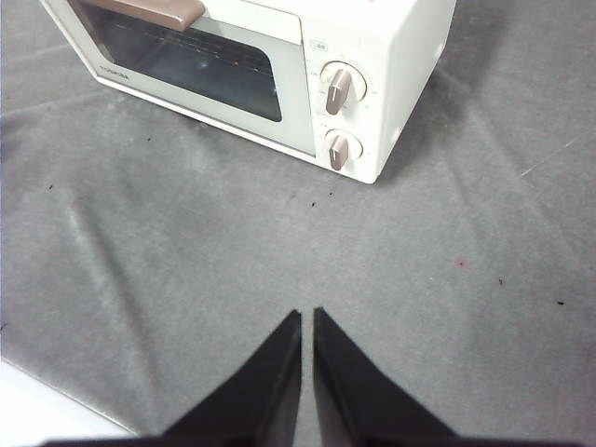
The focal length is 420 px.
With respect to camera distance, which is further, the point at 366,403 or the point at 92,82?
the point at 92,82

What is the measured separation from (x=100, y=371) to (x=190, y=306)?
3.73 inches

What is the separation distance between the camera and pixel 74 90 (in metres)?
0.55

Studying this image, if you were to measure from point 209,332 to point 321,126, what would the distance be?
216mm

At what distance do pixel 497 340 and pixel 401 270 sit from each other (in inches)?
3.95

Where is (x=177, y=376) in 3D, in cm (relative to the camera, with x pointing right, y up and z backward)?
(-11.4, -13.7, -37.5)

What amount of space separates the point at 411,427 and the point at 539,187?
43.1cm

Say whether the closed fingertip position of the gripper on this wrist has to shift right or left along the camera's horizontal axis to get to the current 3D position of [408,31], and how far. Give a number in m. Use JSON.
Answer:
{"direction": "right", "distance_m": 0.069}

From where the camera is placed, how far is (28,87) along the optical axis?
0.56 meters

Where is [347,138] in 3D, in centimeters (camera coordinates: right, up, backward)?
(3.7, 7.4, -36.7)

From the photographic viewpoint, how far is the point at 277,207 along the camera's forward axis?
0.45 meters

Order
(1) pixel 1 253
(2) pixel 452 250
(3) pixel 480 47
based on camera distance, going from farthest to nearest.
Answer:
(3) pixel 480 47 → (1) pixel 1 253 → (2) pixel 452 250

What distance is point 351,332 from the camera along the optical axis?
38.1 centimetres

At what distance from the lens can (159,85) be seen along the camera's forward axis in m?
0.47

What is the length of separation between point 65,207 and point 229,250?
0.640 ft

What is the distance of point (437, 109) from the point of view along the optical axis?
0.49 meters

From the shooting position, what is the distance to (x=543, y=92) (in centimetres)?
48.6

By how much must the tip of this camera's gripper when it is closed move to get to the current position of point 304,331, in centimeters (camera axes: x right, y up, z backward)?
(-0.2, -7.0, -26.2)

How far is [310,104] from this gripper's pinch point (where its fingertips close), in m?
0.26

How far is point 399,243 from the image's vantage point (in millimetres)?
417

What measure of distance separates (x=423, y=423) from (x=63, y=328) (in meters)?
0.42

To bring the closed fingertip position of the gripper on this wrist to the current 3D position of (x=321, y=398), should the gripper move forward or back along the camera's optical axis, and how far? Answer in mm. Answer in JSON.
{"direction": "back", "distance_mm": 18}

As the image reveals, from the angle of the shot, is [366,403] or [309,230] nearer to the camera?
[366,403]

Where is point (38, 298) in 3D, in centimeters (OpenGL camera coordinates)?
(-26.4, -7.6, -41.8)

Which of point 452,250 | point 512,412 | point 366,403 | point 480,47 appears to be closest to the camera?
point 366,403

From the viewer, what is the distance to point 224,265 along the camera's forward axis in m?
0.42

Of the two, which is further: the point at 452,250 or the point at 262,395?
the point at 452,250
